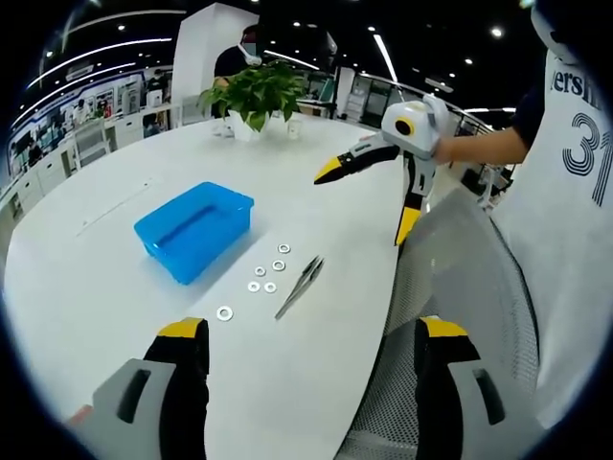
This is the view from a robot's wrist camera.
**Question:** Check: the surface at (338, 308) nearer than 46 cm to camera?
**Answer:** Yes.

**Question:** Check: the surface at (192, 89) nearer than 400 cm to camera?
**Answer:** Yes.

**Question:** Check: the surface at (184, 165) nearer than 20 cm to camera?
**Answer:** No.

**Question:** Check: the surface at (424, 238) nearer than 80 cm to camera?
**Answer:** Yes.

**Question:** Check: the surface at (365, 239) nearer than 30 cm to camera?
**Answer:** No.

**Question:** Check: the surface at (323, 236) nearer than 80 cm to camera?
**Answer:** Yes.

